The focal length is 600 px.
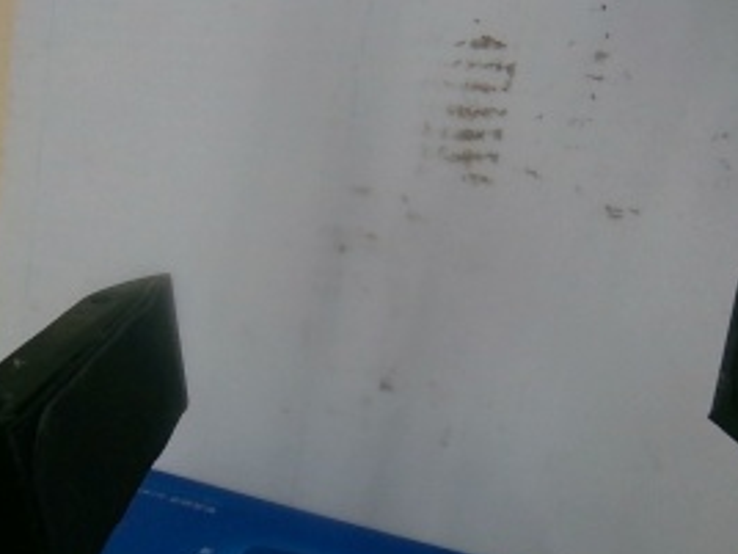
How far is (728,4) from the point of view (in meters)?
0.268

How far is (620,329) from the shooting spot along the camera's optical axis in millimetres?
288

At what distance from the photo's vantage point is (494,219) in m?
0.297

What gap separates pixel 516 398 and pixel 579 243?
83 millimetres

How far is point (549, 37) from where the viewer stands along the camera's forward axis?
0.285m

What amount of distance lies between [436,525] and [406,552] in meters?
0.022

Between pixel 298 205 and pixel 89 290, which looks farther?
pixel 89 290

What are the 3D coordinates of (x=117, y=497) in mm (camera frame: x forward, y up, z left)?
(78, -29, 33)

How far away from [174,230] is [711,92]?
280 millimetres

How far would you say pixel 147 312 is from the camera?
85 mm

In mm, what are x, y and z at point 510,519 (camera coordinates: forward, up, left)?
(306, -126, -74)

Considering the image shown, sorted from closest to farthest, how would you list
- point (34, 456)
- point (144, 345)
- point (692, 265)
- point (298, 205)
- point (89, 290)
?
point (34, 456) → point (144, 345) → point (692, 265) → point (298, 205) → point (89, 290)

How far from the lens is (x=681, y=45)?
27.4 centimetres

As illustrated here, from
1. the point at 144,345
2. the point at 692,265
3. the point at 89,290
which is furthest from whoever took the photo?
the point at 89,290

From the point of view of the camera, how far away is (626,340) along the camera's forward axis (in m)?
0.288

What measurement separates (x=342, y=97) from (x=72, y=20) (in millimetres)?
161

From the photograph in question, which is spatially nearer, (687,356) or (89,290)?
(687,356)

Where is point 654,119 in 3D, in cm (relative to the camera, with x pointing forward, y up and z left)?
(27.8, 7.4, -13.5)

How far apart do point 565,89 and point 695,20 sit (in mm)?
65

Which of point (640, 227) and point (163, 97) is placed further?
point (163, 97)

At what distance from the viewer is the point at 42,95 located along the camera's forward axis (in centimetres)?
34.3

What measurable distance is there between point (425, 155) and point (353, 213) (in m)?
0.047

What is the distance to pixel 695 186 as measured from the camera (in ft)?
0.908
